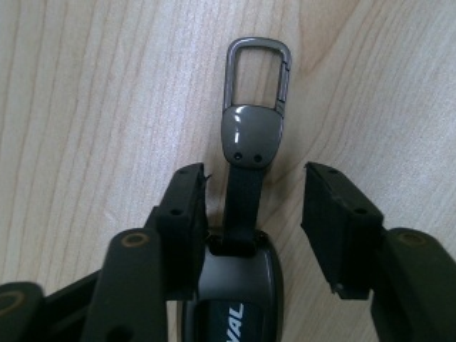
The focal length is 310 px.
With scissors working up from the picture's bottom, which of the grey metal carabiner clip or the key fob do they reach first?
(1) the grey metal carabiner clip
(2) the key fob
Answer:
2
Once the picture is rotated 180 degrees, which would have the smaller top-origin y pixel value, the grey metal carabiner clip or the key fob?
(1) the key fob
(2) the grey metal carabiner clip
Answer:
1
